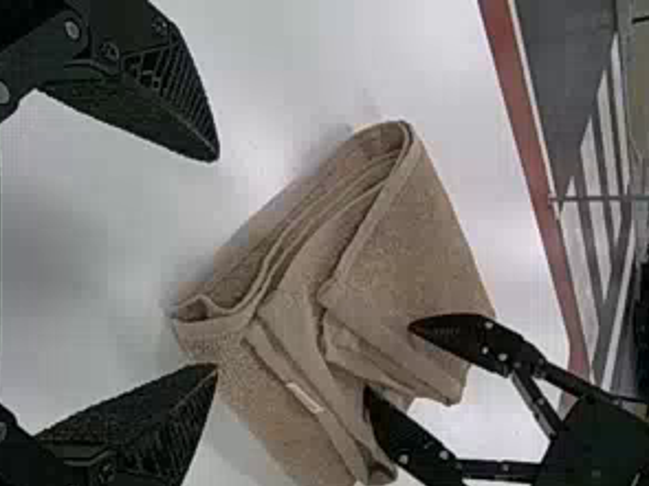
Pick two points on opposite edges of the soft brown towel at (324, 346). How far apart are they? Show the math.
Actual span ≈ 20.4 cm
Edge pixels: (240, 416), (461, 234)
Apparent span = √((461 − 240)² + (416 − 234)²) = 286 px
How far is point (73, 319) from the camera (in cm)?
20.5
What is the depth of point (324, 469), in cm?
33.0
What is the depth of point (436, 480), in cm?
31.7
